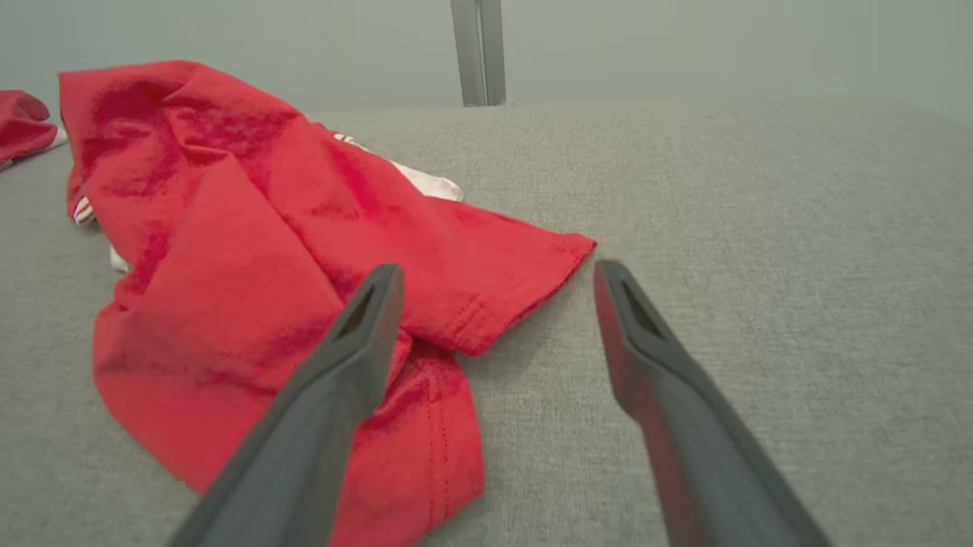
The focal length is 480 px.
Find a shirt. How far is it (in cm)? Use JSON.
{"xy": [248, 259], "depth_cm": 19.7}
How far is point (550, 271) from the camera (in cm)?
22.2
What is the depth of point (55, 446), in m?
0.194
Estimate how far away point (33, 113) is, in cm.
48.1
